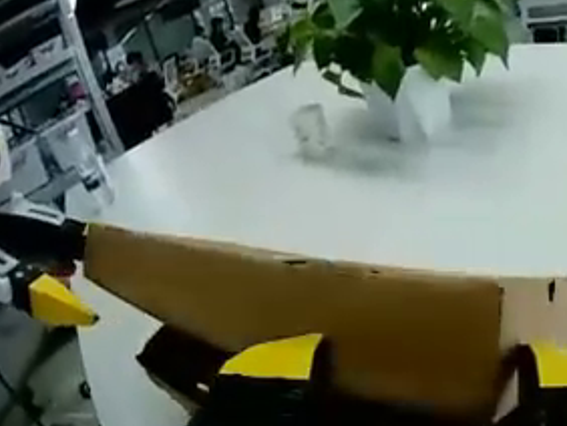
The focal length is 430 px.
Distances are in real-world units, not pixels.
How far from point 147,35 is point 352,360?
6397 mm

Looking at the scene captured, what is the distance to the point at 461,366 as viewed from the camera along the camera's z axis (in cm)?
9.8

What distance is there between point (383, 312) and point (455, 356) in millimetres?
25

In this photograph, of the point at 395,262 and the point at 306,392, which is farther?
the point at 395,262

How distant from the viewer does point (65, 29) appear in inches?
72.08

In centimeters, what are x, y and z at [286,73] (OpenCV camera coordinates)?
(-0.3, -56.5, 168.9)

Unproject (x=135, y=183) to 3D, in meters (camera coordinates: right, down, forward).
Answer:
(-0.404, -0.063, 1.104)

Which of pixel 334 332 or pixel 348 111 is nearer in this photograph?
pixel 334 332

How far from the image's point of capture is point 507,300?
0.316ft

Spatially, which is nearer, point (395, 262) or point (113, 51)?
point (395, 262)

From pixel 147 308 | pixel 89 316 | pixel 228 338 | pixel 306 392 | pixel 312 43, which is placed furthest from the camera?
pixel 312 43

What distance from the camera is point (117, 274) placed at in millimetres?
249

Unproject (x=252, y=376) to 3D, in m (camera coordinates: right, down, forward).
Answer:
(-0.010, 0.040, 0.100)

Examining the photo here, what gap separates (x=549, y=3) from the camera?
243.4cm

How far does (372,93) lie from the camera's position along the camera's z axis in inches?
26.40

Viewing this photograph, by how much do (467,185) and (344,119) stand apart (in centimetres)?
45.1

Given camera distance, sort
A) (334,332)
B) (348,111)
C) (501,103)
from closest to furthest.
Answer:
(334,332) → (501,103) → (348,111)

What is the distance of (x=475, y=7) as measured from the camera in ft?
1.735

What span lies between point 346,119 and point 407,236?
1.601 ft

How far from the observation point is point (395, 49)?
1.754 feet

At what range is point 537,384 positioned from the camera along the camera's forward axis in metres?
0.082

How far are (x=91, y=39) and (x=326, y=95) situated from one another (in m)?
5.763

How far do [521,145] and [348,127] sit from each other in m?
0.398
